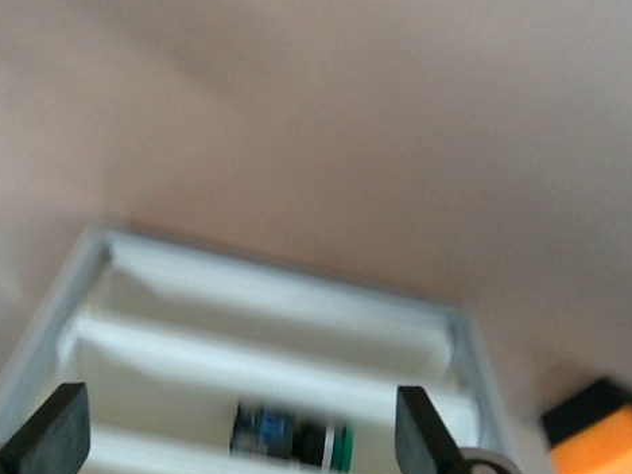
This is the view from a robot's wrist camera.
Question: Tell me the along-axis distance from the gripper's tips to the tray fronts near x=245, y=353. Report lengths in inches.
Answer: Around 6.0 inches forward.

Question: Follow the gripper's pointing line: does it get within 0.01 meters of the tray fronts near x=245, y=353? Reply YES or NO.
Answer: NO

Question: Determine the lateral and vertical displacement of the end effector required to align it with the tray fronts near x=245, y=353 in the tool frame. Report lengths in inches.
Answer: Shift 0.3 inches left and 1.4 inches down.

